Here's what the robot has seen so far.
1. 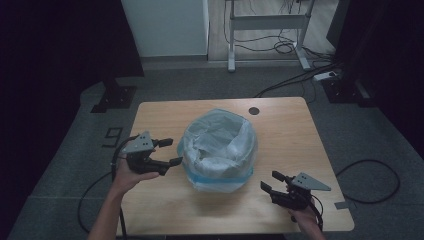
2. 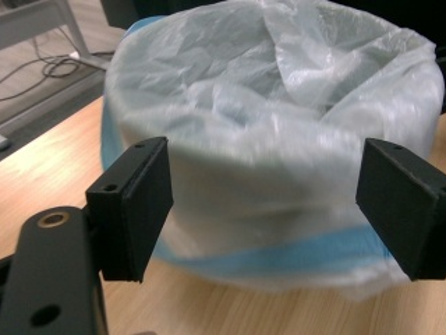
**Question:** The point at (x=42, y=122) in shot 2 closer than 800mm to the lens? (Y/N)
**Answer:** N

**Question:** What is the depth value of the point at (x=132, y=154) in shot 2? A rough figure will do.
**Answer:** 95mm

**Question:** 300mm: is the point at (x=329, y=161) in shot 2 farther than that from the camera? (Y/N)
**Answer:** N

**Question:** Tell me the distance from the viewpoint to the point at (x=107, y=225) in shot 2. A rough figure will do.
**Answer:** 76mm

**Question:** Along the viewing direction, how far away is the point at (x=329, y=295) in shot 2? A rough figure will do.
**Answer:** 278mm

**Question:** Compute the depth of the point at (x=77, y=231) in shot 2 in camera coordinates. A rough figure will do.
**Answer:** 69mm

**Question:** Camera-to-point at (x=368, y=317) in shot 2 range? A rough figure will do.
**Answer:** 261mm

